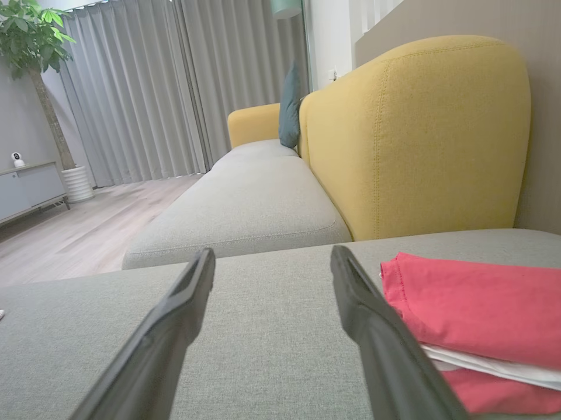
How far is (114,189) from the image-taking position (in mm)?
3545

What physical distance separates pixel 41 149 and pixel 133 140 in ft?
3.348

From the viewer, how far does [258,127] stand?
9.334 feet

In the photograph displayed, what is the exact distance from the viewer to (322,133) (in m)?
1.060

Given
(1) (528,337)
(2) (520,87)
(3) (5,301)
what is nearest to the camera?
(1) (528,337)

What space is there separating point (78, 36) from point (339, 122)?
4039 mm

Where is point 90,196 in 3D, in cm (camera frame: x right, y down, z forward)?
(-218.9, -15.4, 323.7)

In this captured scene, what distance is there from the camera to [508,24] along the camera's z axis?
0.591 meters

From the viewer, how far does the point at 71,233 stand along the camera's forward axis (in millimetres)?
2042

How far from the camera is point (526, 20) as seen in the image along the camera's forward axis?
1.799 feet

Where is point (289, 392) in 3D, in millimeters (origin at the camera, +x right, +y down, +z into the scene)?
(7, 141, 211)

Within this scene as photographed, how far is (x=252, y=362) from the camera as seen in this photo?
242mm

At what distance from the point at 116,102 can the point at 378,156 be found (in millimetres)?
3943

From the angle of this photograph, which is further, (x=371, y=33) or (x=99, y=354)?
(x=371, y=33)

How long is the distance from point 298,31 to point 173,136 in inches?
76.83

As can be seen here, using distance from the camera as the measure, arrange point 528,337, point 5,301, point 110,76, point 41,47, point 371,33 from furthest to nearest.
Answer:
point 110,76 > point 41,47 > point 371,33 > point 5,301 > point 528,337

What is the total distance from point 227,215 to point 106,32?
3842mm

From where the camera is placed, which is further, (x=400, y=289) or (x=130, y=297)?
(x=130, y=297)

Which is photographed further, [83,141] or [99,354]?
[83,141]

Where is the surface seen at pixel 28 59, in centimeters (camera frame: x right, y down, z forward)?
(-245.5, -147.8, 273.5)

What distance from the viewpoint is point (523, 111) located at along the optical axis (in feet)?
1.693

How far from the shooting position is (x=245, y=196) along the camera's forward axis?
84.6cm

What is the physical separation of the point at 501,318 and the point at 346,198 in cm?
50.6
